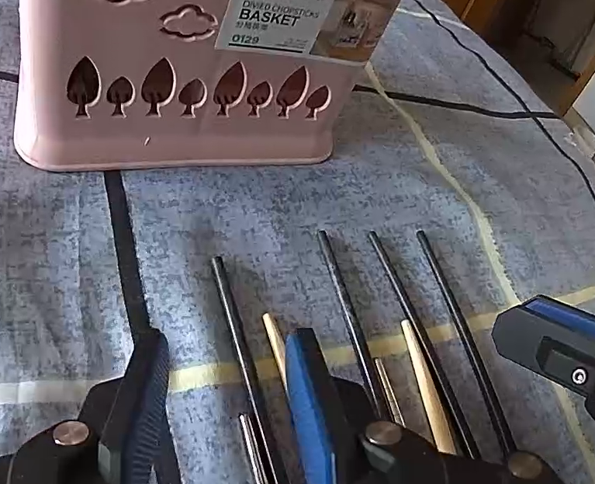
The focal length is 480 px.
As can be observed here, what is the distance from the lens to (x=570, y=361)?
0.130 metres

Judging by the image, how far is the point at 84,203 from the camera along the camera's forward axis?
0.159m

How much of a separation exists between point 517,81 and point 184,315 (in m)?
0.391

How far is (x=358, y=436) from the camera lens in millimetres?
84

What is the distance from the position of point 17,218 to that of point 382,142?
0.182 meters

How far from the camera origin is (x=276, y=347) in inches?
6.01

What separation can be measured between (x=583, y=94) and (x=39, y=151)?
2.982 metres

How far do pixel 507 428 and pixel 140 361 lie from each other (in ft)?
0.465

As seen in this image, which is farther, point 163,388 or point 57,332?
point 57,332

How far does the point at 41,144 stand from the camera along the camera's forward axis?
160 millimetres

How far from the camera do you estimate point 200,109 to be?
0.178 m

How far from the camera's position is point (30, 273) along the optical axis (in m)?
0.135

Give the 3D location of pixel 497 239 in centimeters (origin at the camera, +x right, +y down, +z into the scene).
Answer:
(10.4, 0.0, 23.1)

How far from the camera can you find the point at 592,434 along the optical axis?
0.584 feet

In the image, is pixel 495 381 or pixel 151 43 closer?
pixel 151 43

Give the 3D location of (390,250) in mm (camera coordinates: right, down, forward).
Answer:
(40, 4, 201)

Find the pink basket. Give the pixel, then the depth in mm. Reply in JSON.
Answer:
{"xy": [188, 49], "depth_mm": 152}

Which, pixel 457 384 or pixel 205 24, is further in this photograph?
pixel 457 384
